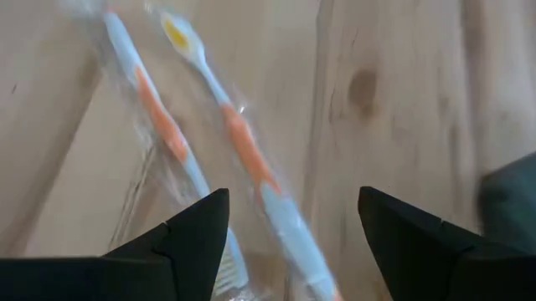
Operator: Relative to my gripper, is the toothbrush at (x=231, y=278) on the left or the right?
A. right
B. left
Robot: B.
